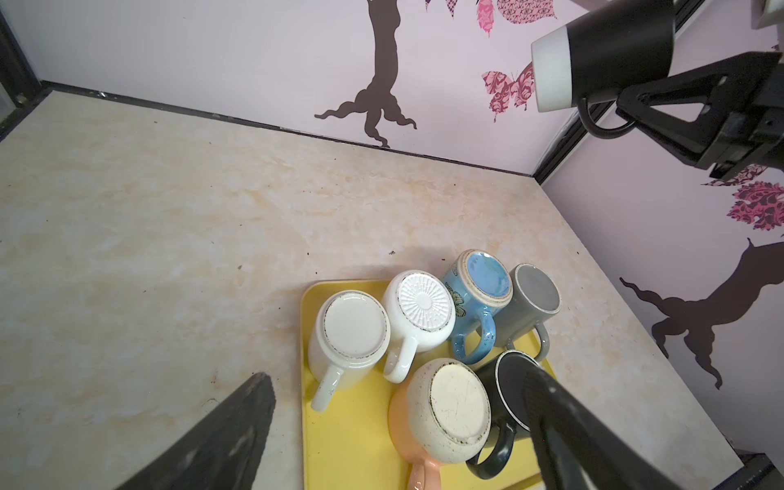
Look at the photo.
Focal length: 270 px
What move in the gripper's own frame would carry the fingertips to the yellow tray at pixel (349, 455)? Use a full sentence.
Your fingertips get to the yellow tray if you move the hand 4.8 cm left, 24.1 cm down and 10.2 cm forward.
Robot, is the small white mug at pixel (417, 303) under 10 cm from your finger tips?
No.
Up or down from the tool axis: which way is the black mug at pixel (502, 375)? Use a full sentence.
In the gripper's own frame, pointing straight at the black mug at pixel (502, 375) requires the gripper to move down.
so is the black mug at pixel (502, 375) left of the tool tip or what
No.
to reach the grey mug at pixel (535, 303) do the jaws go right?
Yes.
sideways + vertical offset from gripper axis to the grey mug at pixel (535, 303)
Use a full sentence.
To center the grey mug at pixel (535, 303) on the tool axis, the gripper moves 18.7 cm right and 15.2 cm down.
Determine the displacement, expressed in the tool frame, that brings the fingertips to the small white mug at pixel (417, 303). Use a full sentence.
Measured from the fingertips in gripper coordinates, the small white mug at pixel (417, 303) lies 2.9 cm right, 13.3 cm down and 20.1 cm forward.
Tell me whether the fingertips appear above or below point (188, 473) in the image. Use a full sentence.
In the image, the fingertips are above point (188, 473).
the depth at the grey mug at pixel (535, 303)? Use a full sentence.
Looking through the camera, the grey mug at pixel (535, 303) is about 36.2 cm away.
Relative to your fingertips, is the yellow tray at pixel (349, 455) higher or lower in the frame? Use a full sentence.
In the frame, the yellow tray at pixel (349, 455) appears lower than the fingertips.
